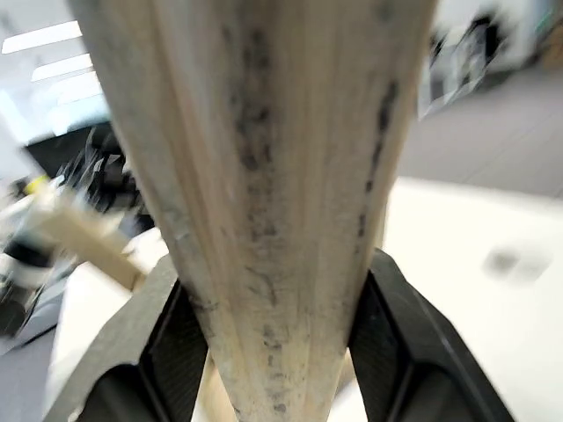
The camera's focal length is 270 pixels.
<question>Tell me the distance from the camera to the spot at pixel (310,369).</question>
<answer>3.1 inches</answer>
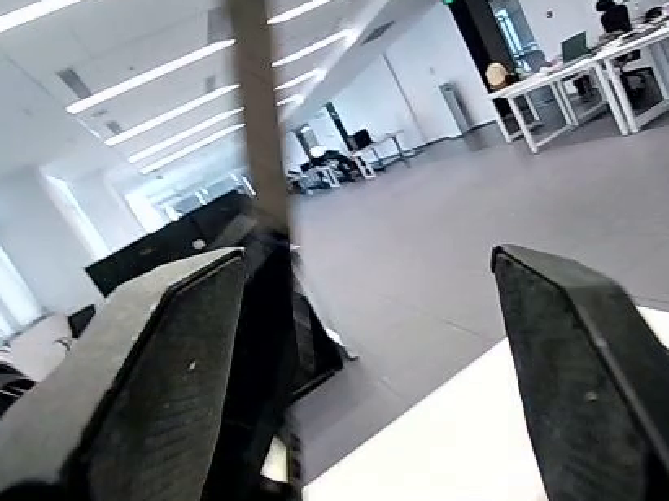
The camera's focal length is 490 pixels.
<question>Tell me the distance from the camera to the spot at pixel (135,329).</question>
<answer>2.6 inches</answer>
